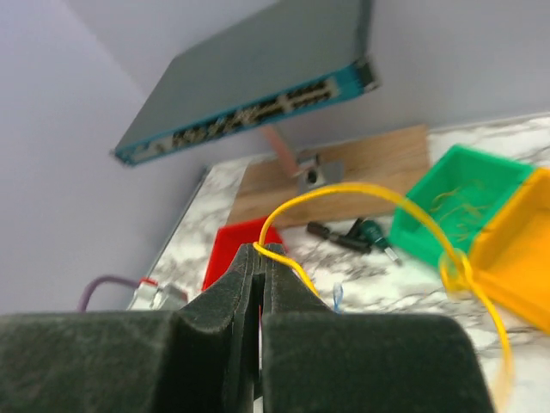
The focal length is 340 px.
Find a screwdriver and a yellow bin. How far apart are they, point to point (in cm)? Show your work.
Screwdriver: pixel (371, 231), depth ≈ 55.8 cm
Yellow bin: pixel (509, 254), depth ≈ 46.1 cm
Gap in the image plane ≈ 16.6 cm
Depth gap = 55.8 − 46.1 = 9.7 cm
Total distance = √(gap in the image plane² + depth gap²) = √(16.6² + 9.7²) = 19.2 cm
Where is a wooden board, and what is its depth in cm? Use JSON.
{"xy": [390, 159], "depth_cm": 67.0}
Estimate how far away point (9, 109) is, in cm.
63.1
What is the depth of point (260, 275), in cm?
10.4
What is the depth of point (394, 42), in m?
0.595
